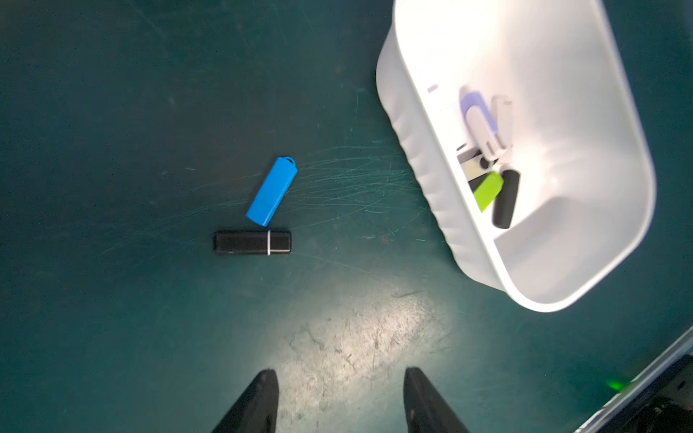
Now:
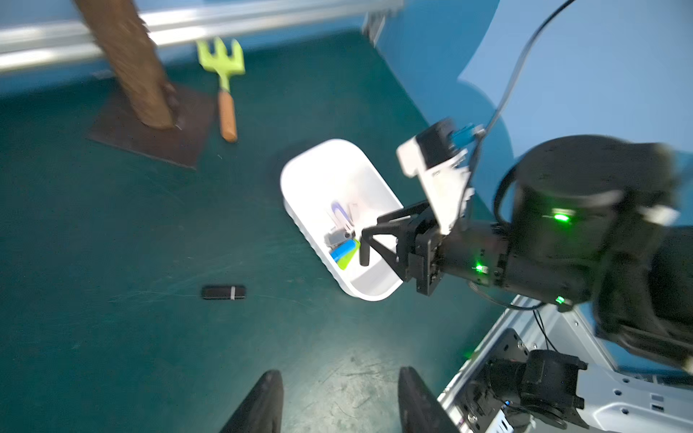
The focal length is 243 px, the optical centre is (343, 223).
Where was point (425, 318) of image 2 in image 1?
[573, 325]
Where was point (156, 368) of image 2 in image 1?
[139, 358]
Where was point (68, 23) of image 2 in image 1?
out of view
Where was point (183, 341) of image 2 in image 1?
[182, 320]
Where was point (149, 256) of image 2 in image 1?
[108, 156]
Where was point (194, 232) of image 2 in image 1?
[195, 118]
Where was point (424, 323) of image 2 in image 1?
[571, 332]
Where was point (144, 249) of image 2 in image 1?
[97, 141]
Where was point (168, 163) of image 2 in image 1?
out of view
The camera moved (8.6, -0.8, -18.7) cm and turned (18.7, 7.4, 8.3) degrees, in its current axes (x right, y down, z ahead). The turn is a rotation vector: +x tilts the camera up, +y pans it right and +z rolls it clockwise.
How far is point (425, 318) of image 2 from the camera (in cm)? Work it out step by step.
In image 1: (573, 325)
Lens distortion: small
Corrected for the turn = (573, 325) rotated by (-18.7, -7.4, -8.3) degrees = (572, 378)
Shift in x = 572 - 425 = 147 px
Pixels from centre = 572 - 343 = 229 px
Depth = (focal length * move right - pixels from centre * move ahead) / shift = (243 * 8.6 - 229 * (-18.7)) / 147 = (2089.8 - (-4282.3)) / 147 = 6372.1 / 147 = 43.3 cm
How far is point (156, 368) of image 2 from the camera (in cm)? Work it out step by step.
In image 1: (139, 358)
Lens distortion: small, but non-square pixels can throw off triangulation
Depth ~ 30.0 cm
